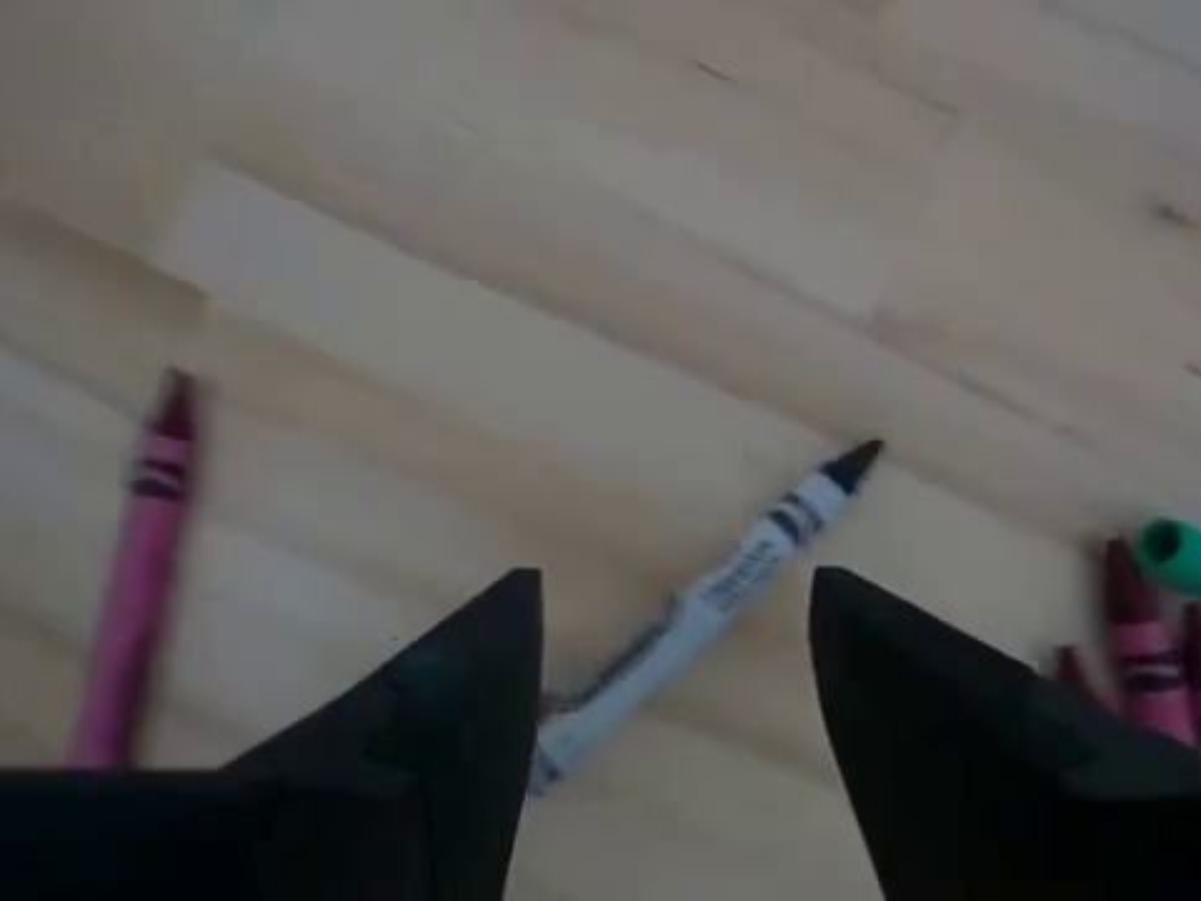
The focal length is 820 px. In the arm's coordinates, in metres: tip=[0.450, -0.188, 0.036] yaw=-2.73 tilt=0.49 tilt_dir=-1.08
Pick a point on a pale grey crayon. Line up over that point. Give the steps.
Pale grey crayon: at (704, 609)
Where the gripper would land: (673, 585)
Gap right in the picture ≈ 0.006 m
Gap up in the picture ≈ -0.005 m
Picture right, in the arm's axes = (cos(yaw), sin(yaw)) = (cos(-2.73), sin(-2.73)) = (-0.916, -0.400)
Picture up, in the arm's axes = (-sin(yaw), cos(yaw)) = (0.400, -0.916)
Move = gap right × picture right + gap up × picture up = 0.006 × (-0.916, -0.400) + (-0.005) × (0.400, -0.916) = (-0.007, 0.002) m
Target = tip + move = (0.450, -0.188) + (-0.007, 0.002) = (0.443, -0.186) m
Length of the move = √((-0.007)² + 0.002²) = 0.007 m
Lined up already (within 0.02 m)? 0.007 < 0.02, so yes
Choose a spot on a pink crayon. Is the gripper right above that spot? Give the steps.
Pink crayon: at (133, 581)
Where the gripper would land: (673, 585)
Gap right in the picture ≈ -0.096 m
Gap up in the picture ≈ 0.000 m
Picture right, in the arm's axes = (cos(yaw), sin(yaw)) = (cos(-2.73), sin(-2.73)) = (-0.916, -0.400)
Picture up, in the arm's axes = (-sin(yaw), cos(yaw)) = (0.400, -0.916)
Move = gap right × picture right + gap up × picture up = -0.096 × (-0.916, -0.400) + 0.000 × (0.400, -0.916) = (0.088, 0.038) m
Target = tip + move = (0.450, -0.188) + (0.088, 0.038) = (0.538, -0.150) m
Length of the move = √(0.088² + 0.038²) = 0.096 m
Lined up (within 0.02 m)? 0.096 ≥ 0.02, so no
